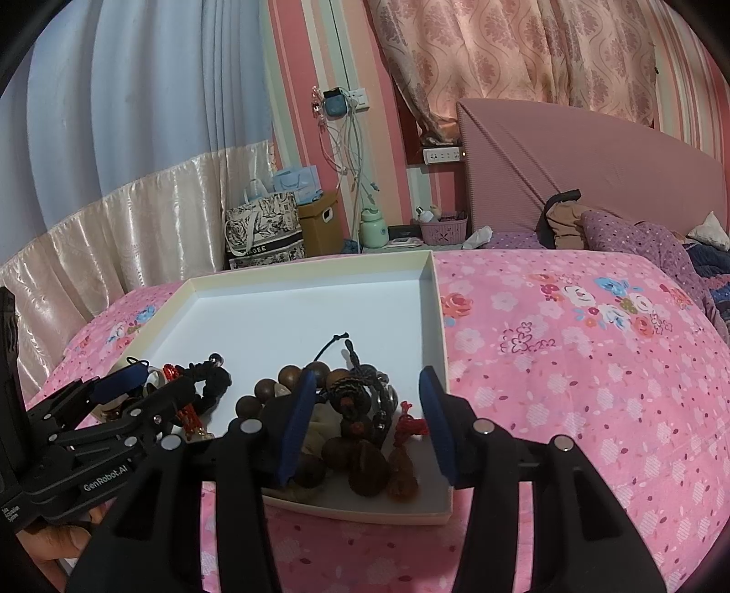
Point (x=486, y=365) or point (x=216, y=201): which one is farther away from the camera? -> Point (x=216, y=201).
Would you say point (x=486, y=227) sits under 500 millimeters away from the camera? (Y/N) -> N.
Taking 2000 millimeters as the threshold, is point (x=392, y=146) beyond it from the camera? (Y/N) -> N.
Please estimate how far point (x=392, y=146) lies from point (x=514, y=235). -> 593 millimeters.
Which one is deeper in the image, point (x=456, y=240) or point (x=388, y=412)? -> Point (x=456, y=240).
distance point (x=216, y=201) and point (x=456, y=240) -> 872 millimeters.
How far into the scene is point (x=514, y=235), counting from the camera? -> 918 millimeters.
